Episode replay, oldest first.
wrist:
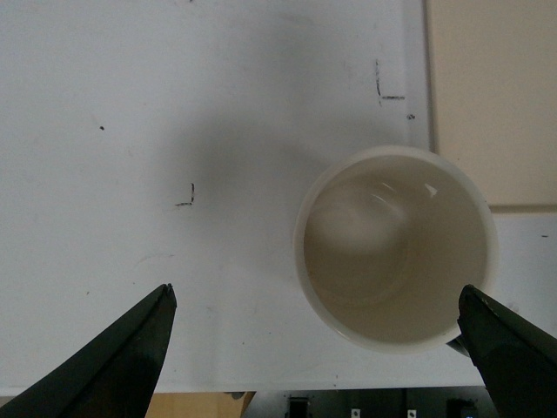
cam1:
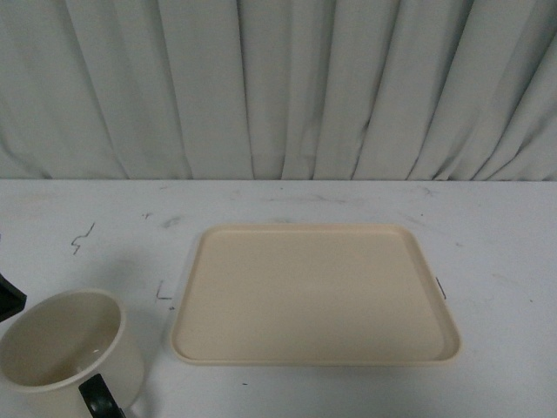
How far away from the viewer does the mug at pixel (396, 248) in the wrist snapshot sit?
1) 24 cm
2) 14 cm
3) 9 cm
1) 24 cm
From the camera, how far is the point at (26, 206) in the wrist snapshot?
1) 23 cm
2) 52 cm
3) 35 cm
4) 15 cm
1) 23 cm
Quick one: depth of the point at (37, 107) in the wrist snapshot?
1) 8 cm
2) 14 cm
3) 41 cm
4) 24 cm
4) 24 cm
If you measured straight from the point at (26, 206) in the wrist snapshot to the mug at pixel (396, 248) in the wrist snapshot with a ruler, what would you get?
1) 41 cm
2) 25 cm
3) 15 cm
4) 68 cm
2) 25 cm
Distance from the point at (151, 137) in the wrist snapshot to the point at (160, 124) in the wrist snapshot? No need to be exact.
1 cm
